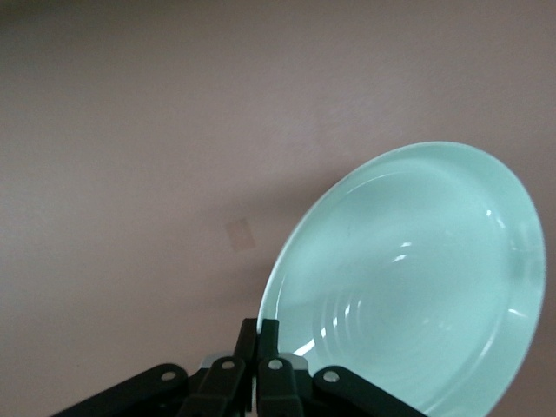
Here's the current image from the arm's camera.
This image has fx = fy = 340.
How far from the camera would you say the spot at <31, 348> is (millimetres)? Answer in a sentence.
Its depth is about 388 mm.

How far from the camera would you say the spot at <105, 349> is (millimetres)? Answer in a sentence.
Its depth is about 371 mm.

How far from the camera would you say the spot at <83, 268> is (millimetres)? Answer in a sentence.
Its depth is about 357 mm.

